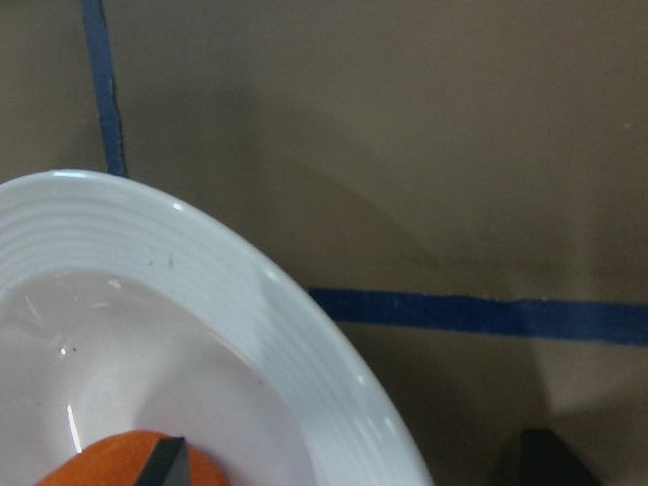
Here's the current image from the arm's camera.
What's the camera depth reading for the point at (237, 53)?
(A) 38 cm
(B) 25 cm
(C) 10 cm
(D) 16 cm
(D) 16 cm
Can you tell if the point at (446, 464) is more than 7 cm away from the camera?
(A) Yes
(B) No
(A) Yes
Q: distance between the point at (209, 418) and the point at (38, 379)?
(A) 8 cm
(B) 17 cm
(A) 8 cm
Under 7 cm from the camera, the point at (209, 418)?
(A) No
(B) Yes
(A) No
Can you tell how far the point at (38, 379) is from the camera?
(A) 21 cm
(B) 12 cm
(A) 21 cm
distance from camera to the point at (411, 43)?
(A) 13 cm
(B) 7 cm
(A) 13 cm
